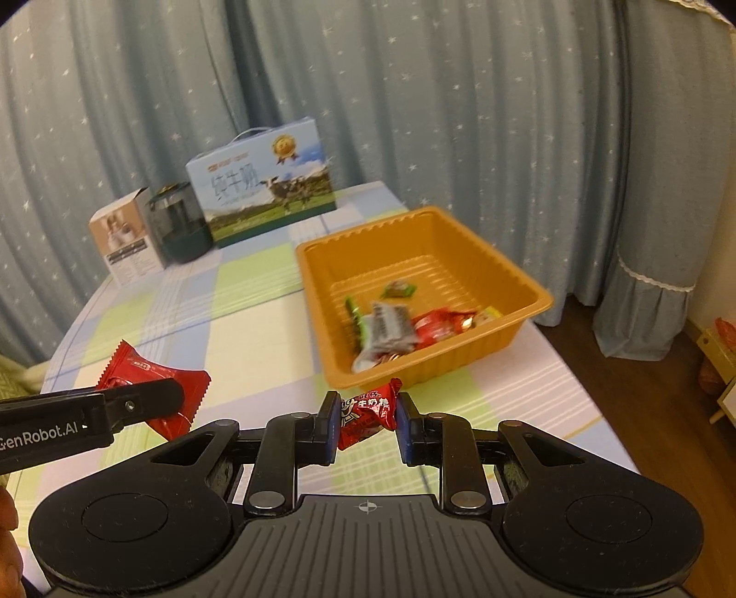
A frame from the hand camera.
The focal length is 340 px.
**Question:** For the orange tray seen at (506,276) and point (233,339), which is farther from the camera?
**Answer:** point (233,339)

**Question:** Report the point-to-point distance between point (337,477) and the small red candy seen at (366,410).
**Answer:** 6.5 inches

**Question:** How far away from the viewer does the small red candy seen at (366,410) sit?
**Answer:** 5.3 inches

**Question:** camera to the green wrapper seen at (400,289) distance pls
**Answer:** 16.9 inches

**Question:** Point (465,197) farther than point (337,477) by?
**Answer:** 29.7 inches

**Question:** Quick one: depth of point (473,204)?
**Answer:** 42.0 inches

**Question:** please estimate depth for point (410,347)
**Answer:** 13.3 inches

